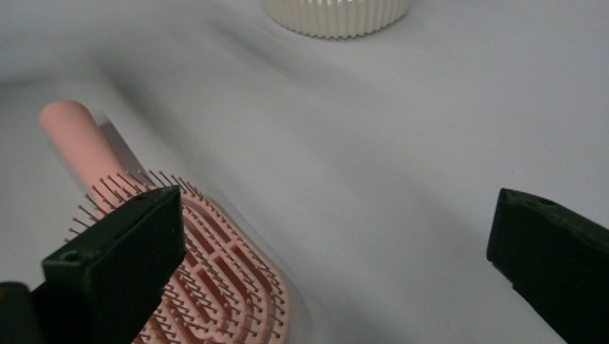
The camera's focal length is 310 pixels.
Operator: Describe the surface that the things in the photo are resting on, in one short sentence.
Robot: They are resting on a plain, light grey surface.
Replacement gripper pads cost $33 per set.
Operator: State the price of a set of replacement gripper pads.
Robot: $33 per set
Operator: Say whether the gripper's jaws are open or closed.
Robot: Open
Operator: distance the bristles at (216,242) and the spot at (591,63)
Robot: 27.3 centimetres.
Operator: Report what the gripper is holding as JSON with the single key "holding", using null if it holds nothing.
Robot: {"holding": null}
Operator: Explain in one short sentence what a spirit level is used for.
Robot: A spirit level is used to check whether a surface is perfectly horizontal or vertical.
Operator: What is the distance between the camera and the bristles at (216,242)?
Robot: 15.9 centimetres.
